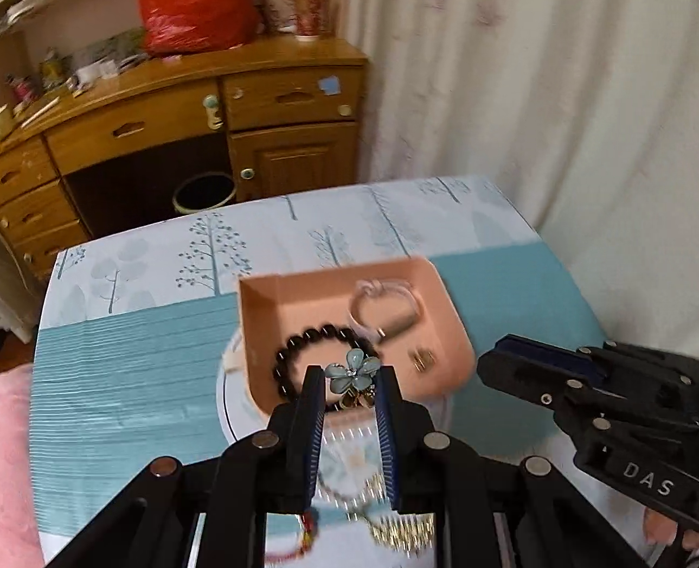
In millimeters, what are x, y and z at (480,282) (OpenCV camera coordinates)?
(148, -2, 356)

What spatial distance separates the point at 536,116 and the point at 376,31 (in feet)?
1.577

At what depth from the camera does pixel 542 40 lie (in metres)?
0.301

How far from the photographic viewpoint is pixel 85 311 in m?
0.287

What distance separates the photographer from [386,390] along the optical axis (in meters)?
0.105

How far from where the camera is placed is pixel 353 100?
75.5 cm

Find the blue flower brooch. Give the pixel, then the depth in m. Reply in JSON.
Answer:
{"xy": [353, 374], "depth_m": 0.132}

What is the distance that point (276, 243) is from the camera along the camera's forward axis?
366 millimetres

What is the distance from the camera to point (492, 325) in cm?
32.3

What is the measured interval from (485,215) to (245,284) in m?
0.331

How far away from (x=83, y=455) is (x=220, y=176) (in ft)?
3.636

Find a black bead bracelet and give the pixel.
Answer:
[292, 354]

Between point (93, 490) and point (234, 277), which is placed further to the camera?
point (234, 277)

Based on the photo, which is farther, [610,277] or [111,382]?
[610,277]

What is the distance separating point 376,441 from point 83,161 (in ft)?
2.997

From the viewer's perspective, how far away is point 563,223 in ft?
1.304

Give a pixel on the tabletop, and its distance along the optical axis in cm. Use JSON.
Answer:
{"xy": [129, 359], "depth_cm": 26.4}

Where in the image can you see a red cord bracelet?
(305,541)

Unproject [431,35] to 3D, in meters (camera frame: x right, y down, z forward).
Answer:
(0.147, -0.441, 0.459)

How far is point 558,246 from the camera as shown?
1.324ft

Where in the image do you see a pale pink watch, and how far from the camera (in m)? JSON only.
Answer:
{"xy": [387, 305], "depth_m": 0.323}

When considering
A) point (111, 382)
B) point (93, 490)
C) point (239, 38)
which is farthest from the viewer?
point (239, 38)

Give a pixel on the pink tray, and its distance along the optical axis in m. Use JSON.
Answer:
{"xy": [260, 305], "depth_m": 0.301}
